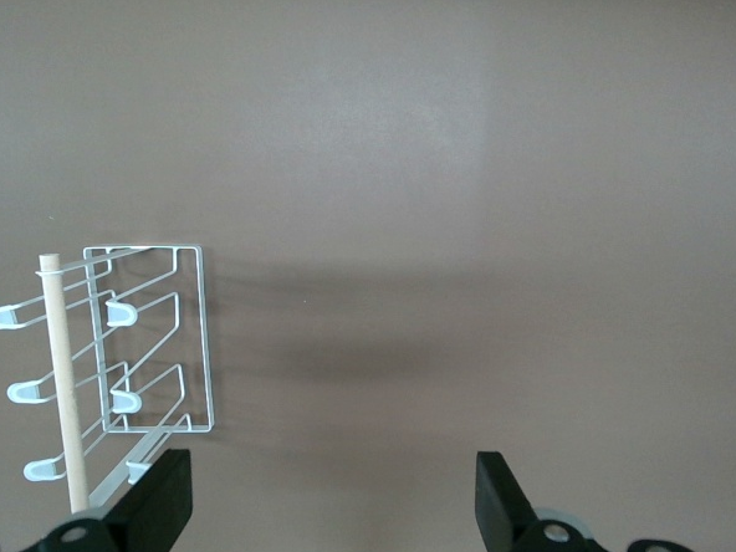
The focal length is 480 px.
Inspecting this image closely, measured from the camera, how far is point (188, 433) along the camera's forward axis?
0.594 m

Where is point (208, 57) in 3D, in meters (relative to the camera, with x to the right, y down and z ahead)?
(-0.170, -0.232, 0.509)

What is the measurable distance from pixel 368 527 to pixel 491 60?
57.9cm

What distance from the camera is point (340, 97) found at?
1.691 ft

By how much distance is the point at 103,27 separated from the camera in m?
0.504

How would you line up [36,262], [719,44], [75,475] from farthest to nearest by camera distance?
[36,262] → [719,44] → [75,475]

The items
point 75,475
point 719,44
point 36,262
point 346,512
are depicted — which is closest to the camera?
point 75,475

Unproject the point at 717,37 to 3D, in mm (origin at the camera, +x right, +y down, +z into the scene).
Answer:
(367, -250, 502)

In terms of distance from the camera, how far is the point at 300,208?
0.539 meters

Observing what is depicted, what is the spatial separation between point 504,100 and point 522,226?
13.9 centimetres

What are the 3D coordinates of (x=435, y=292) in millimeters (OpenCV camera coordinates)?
(78, 19, 557)

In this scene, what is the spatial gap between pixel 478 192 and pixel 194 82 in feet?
1.080

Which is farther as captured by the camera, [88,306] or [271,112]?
[88,306]

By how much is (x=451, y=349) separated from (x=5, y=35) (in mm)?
595

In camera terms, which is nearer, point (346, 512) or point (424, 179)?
point (424, 179)

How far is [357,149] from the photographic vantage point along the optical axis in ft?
1.726

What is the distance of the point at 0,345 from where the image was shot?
0.572m

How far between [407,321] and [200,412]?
0.906 ft

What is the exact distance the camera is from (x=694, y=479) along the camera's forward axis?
0.601 metres

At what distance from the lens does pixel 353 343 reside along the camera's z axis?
0.569 m

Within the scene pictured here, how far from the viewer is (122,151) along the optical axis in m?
0.528

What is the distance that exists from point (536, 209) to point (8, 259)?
1.992 feet
